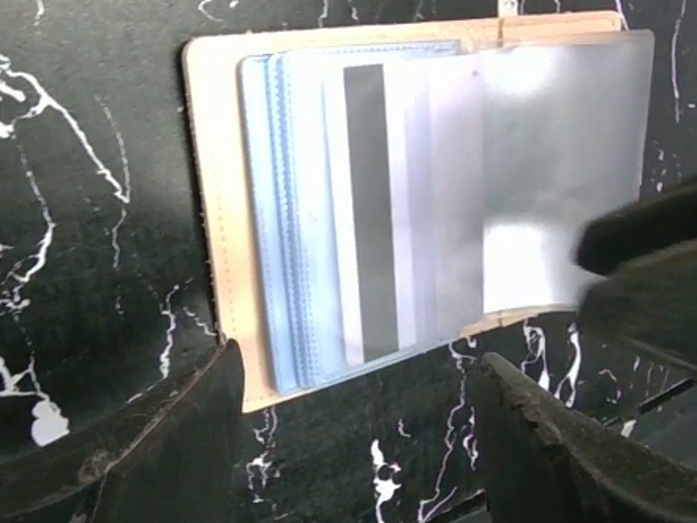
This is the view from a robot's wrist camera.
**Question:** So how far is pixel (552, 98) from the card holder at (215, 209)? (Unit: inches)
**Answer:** A straight line from pixel (552, 98) to the card holder at (215, 209) would be 4.7 inches long.

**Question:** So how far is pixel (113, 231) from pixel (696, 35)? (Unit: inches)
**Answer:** A straight line from pixel (113, 231) to pixel (696, 35) would be 9.3 inches long.

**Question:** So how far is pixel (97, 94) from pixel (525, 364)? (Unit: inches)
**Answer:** A straight line from pixel (97, 94) to pixel (525, 364) would be 7.2 inches long.

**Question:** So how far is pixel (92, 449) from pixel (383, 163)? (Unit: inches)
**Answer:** A straight line from pixel (92, 449) to pixel (383, 163) would be 4.9 inches long.

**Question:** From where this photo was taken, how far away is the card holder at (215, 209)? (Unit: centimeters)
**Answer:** Along the camera's viewing axis, the card holder at (215, 209) is 17.9 centimeters out.

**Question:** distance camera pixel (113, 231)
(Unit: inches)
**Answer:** The estimated depth of pixel (113, 231) from the camera is 6.7 inches.

